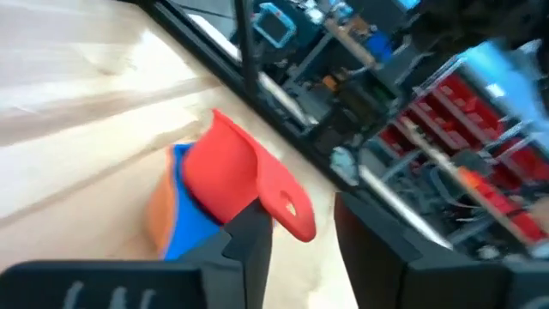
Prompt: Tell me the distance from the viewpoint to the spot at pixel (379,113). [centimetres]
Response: ~37.1 cm.

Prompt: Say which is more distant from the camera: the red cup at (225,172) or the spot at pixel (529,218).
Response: The spot at pixel (529,218).

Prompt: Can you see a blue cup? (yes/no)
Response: Yes.

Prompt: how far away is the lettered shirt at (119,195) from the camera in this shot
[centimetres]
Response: Not in frame.

